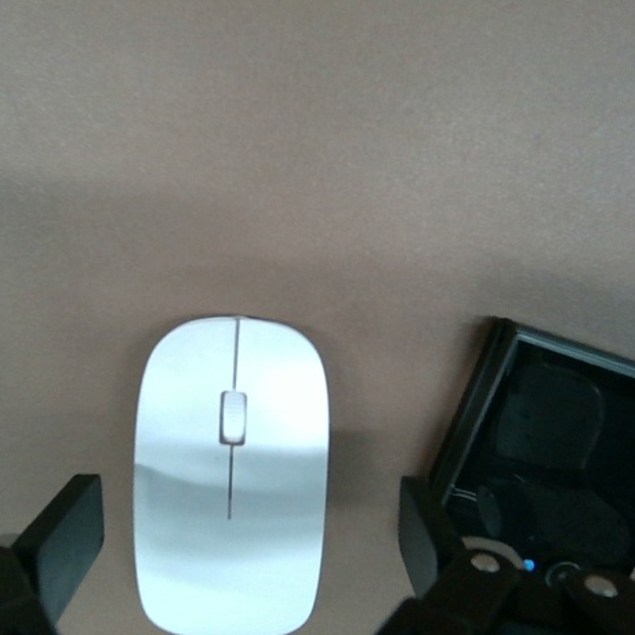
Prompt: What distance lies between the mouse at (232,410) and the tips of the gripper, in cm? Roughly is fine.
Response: 4

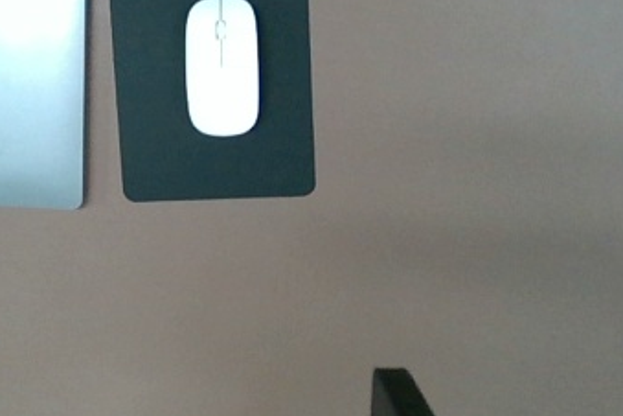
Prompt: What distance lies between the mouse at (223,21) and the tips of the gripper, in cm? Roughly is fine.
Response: 44

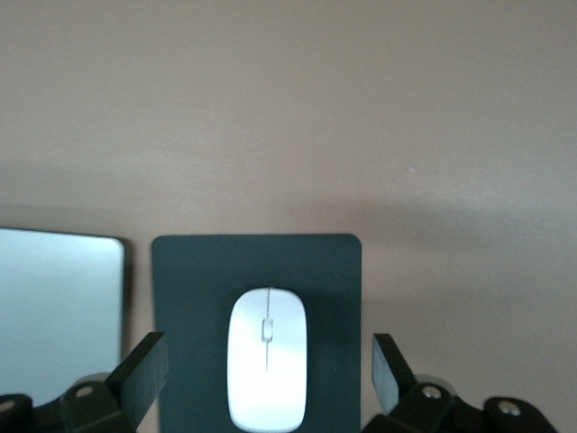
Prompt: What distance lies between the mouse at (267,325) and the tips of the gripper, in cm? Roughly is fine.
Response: 10

